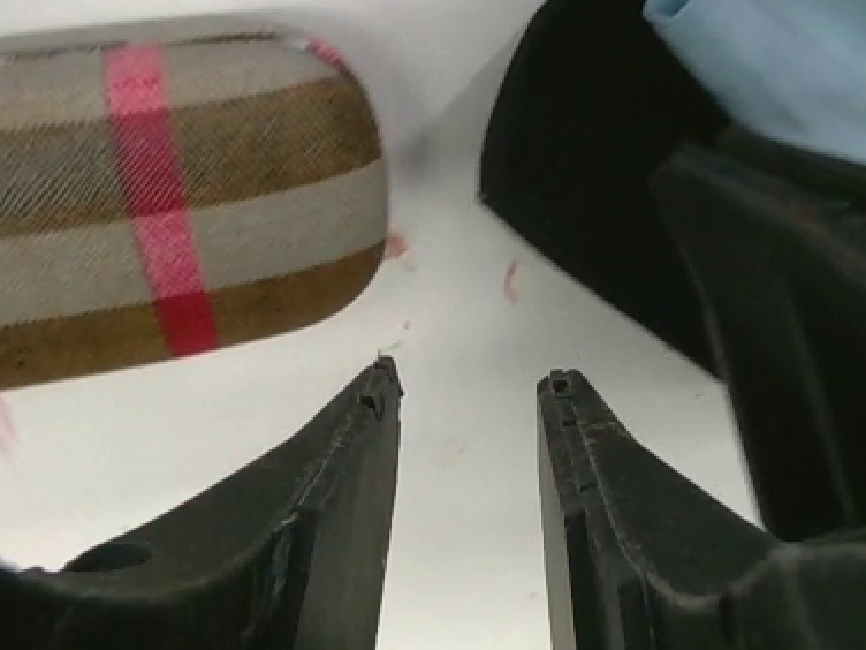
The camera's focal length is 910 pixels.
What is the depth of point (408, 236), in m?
0.213
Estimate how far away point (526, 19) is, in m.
0.196
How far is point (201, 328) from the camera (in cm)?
17.5
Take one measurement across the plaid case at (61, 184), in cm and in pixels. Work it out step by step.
Real size ≈ 6.0 cm
Edges: (43, 55), (89, 372)
Size in the image = √((89 − 43)² + (372 − 55)²) = 320 px
